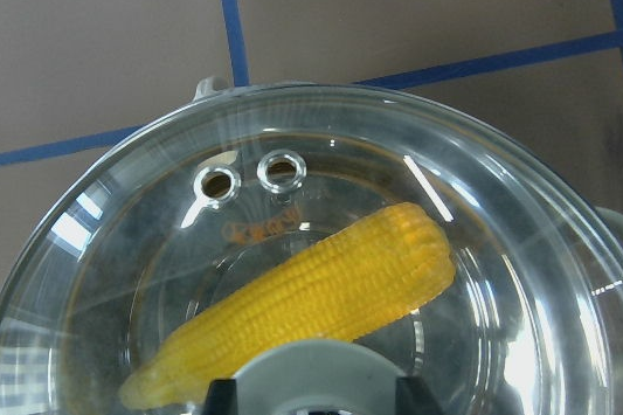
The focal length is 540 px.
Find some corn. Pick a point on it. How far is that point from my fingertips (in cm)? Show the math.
Where the fingertips would meet: at (315, 407), depth ≈ 16.0 cm
Corn: at (374, 271), depth ≈ 24.8 cm
Forward = object depth - fingertip depth = 24.8 - 16.0 = 8.8 cm
Right of the fingertips ≈ 3.3 cm
Down from the fingertips ≈ -2.9 cm
Total distance = √(forward² + right² + down²) = √(8.8² + 3.3² + (-2.9)²) = 9.8 cm
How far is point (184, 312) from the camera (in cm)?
26.7
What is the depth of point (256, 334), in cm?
25.4
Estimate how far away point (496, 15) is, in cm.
34.1
